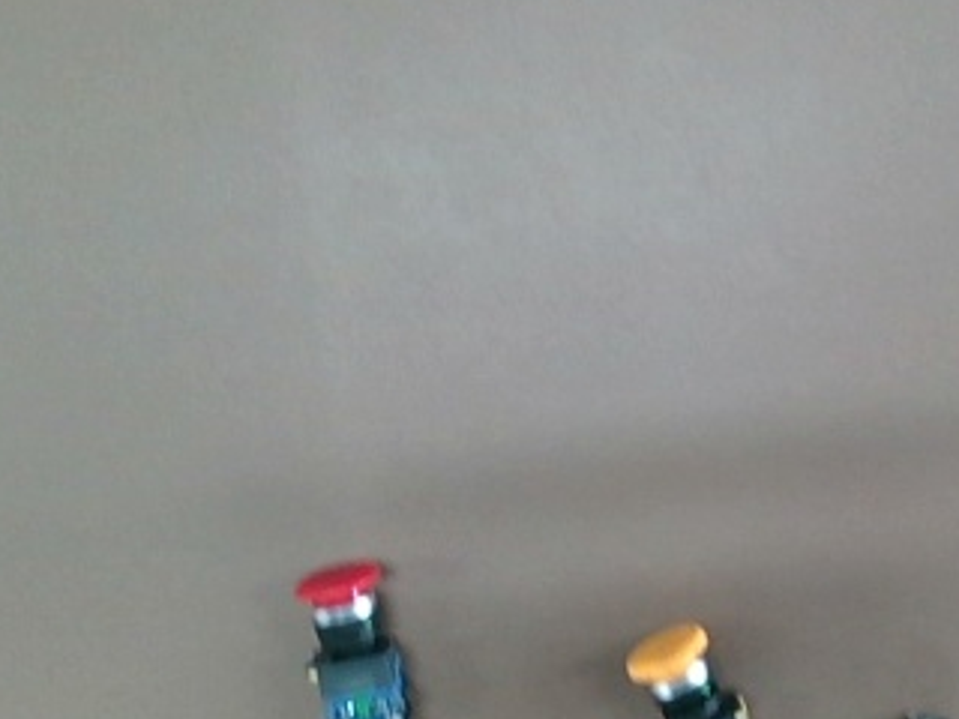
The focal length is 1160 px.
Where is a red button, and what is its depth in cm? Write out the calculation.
Pixel: (343, 585)
Endpoints: (297, 596), (382, 575)
Apparent span = sqrt((382 - 297)^2 + (596 - 575)^2) = 88 px
Actual span ≈ 3.7 cm
Depth = focal length * actual span / apparent span = 1160 * 3.7 / 88 = 48.8 cm
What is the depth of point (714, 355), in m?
0.521
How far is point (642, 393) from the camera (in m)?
0.523
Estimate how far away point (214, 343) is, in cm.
51.8
